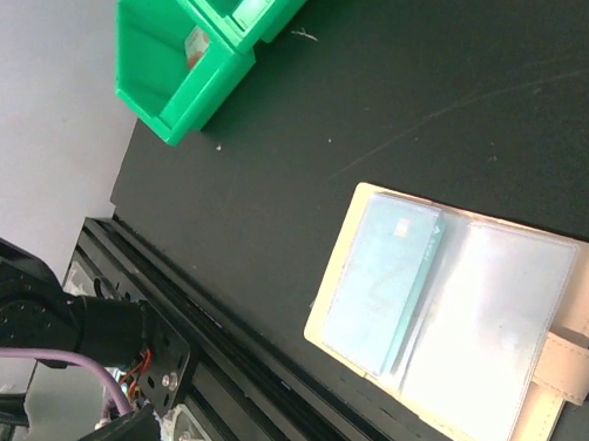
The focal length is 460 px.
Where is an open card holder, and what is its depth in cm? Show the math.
Location: (464, 332)
Edges: (424, 421), (499, 219)
Apparent span = √((499 − 424)² + (421 − 219)²) = 215 px
Actual span ≈ 10.3 cm
Depth = focal length × actual span ÷ apparent span = 460 × 10.3 ÷ 215 = 22.0 cm
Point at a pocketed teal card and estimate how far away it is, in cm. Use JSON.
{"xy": [385, 273], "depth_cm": 25.4}
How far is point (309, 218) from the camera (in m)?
0.321
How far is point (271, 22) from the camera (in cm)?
36.6
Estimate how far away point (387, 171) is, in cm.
28.1
